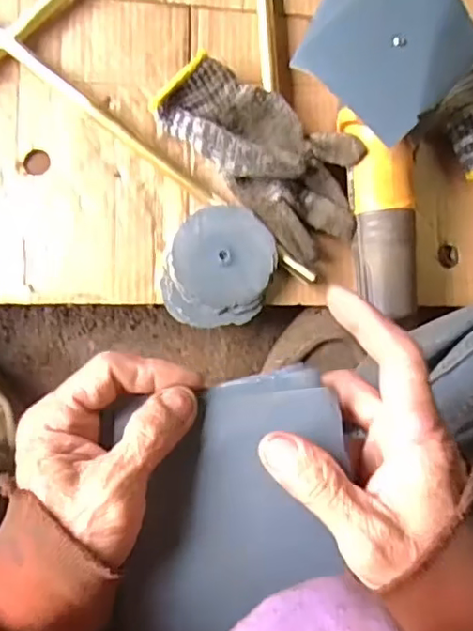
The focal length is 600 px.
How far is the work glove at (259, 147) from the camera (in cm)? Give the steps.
Endpoints: (183, 67), (352, 235)
Actual size ≈ 22.7 cm
Size in pixels = √((352 - 183)² + (235 - 67)²) = 238 px
Distance from the camera = focal length · actual size / size in pixels = 600 · 22.7 / 238 = 57.2 cm
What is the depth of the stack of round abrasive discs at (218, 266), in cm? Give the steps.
Endpoints: (217, 206), (217, 327)
Actual size ≈ 11.6 cm
Size in pixels = 327 - 206 = 121 px
Distance from the camera = focal length · actual size / size in pixels = 600 · 11.6 / 121 = 57.5 cm
